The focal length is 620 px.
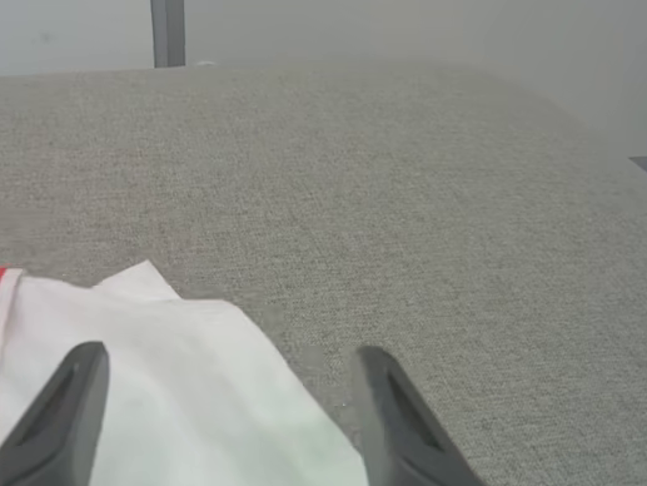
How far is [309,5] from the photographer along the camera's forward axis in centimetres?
69.5

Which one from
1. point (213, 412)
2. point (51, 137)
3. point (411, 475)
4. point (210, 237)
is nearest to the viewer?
point (411, 475)

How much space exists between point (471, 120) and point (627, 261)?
0.128 meters

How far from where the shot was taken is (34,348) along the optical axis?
0.149 metres

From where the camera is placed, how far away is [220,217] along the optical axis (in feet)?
0.824

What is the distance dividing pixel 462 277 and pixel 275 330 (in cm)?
8.2

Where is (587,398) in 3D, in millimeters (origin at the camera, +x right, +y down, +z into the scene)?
(85, 51, 212)

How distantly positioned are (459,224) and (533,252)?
0.103 feet

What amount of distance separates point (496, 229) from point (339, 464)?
0.475 feet

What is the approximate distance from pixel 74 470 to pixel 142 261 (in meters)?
0.148

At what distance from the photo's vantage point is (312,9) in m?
0.698

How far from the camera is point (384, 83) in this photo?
16.09 inches

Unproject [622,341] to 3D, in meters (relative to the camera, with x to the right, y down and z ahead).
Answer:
(0.107, 0.036, 0.239)

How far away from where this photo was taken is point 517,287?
0.250 m

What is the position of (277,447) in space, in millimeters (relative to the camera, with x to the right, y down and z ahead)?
(-13, 57, 167)

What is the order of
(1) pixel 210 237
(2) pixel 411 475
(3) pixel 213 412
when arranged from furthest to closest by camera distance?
(1) pixel 210 237 > (3) pixel 213 412 > (2) pixel 411 475

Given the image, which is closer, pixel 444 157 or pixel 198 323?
pixel 198 323

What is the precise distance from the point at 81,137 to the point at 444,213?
0.173m

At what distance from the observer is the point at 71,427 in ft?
0.262

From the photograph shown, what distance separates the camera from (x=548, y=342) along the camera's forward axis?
229 mm

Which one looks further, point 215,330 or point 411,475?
point 215,330

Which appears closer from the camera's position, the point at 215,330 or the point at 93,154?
the point at 215,330

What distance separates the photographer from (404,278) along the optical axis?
24.1cm
